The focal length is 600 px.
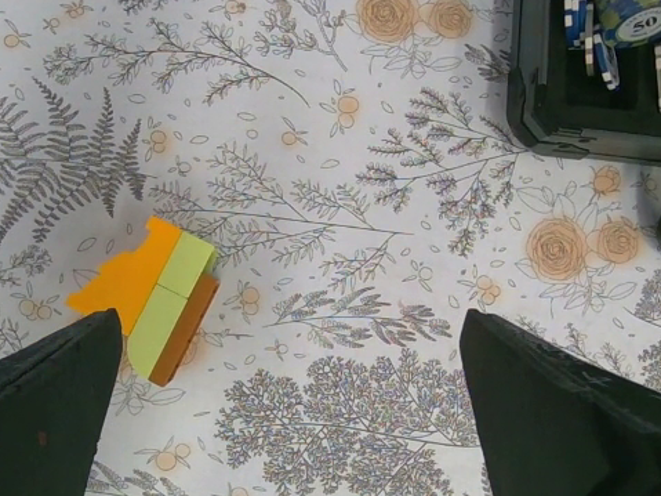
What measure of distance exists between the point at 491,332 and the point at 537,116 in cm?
23.2

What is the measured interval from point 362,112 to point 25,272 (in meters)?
0.222

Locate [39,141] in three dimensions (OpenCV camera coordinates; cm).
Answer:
(-17.3, -6.3, 34.3)

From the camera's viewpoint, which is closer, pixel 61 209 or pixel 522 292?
pixel 61 209

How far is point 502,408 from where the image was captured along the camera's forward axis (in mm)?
123

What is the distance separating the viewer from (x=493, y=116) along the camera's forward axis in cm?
37.7

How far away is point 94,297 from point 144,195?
7.1cm

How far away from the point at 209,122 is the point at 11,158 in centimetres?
11.8

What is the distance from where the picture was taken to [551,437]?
0.327 ft

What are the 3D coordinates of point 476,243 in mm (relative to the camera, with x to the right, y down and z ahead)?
(89, -2, 368)

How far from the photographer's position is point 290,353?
13.73 inches

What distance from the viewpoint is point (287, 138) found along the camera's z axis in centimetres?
36.1

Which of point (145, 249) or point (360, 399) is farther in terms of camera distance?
point (360, 399)

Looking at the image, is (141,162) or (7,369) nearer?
(7,369)

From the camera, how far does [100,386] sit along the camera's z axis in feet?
0.427

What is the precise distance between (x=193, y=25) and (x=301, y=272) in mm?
165

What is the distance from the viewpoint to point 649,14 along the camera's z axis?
30.7 cm

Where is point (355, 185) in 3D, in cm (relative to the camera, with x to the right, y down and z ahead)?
(1.5, -3.8, 36.3)

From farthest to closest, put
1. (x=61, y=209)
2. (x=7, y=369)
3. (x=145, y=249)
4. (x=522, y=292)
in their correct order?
(x=522, y=292) → (x=61, y=209) → (x=145, y=249) → (x=7, y=369)

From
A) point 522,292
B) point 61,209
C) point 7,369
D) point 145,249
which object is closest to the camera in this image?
point 7,369

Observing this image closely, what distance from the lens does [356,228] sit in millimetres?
360

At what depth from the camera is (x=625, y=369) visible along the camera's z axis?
372 mm

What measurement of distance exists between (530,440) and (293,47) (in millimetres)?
308
